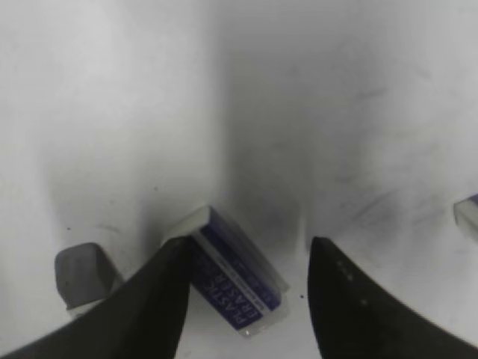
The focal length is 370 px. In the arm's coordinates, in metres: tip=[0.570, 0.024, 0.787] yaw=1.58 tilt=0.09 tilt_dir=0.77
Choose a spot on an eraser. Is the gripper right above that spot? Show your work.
Eraser: pixel (235, 280)
Where the gripper would land: (246, 263)
Gap right in the picture: about -0.003 m
Gap up in the picture: about -0.008 m
Picture right, in the arm's axes = (cos(yaw), sin(yaw)) = (cos(1.58), sin(1.58)) = (-0.009, 1.000)
Picture up, in the arm's axes = (-sin(yaw), cos(yaw)) = (-1.000, -0.009)
Move = gap right * picture right + gap up * picture up = -0.003 * (-0.009, 1.000) + (-0.008) * (-1.000, -0.009) = (0.008, -0.003) m
New position = tip + move = (0.570, 0.024) + (0.008, -0.003) = (0.578, 0.021) m
Distance to move = sqrt(0.008^2 + (-0.003)^2) = 0.009 m
Lined up (within 0.02 m)? 0.009 < 0.02, so yes
